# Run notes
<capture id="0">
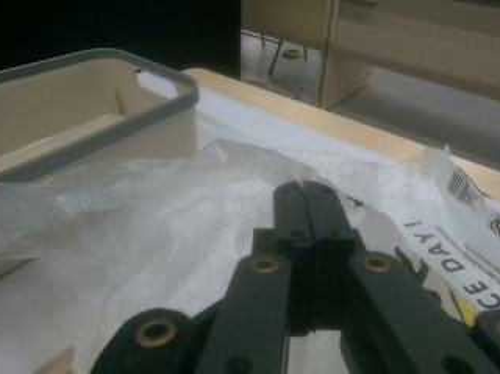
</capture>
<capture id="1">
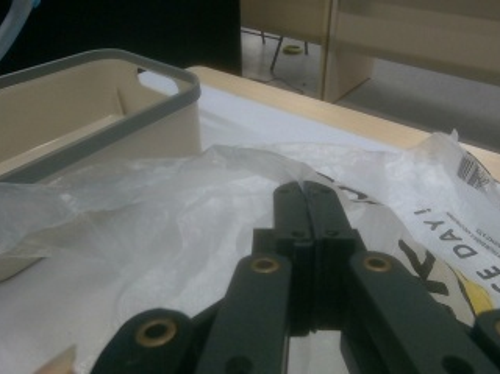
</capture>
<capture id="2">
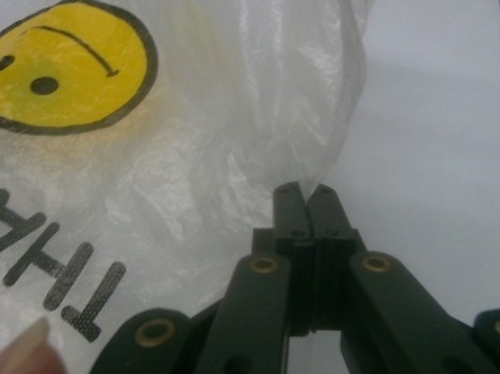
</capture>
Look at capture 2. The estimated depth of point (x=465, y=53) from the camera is 20 centimetres.
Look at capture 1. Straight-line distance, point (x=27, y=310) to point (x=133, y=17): 121 centimetres.
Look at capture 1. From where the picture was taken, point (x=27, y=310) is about 26 centimetres away.
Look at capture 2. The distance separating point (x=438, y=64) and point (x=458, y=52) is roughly 2 centimetres.
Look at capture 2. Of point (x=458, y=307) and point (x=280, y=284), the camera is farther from point (x=458, y=307).
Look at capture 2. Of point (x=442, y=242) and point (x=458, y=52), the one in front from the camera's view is point (x=442, y=242).
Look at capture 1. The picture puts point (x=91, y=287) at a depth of 27 centimetres.
